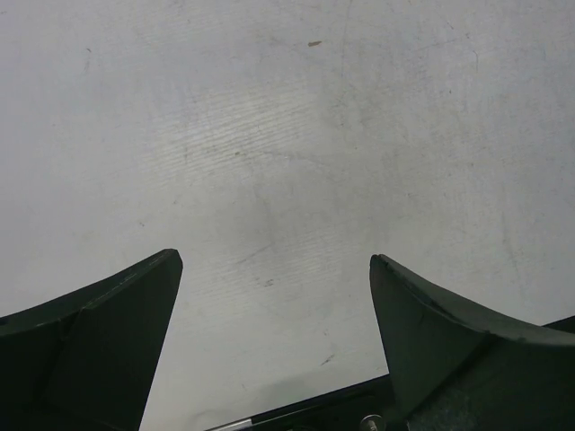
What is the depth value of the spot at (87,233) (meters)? 0.333 meters
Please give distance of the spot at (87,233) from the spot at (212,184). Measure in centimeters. 12.8 centimeters
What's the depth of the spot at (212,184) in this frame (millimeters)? 335 millimeters
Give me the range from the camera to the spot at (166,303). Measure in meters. 0.134 meters
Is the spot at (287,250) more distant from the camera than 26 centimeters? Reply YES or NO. YES
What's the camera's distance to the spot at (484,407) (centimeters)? 6.5 centimeters
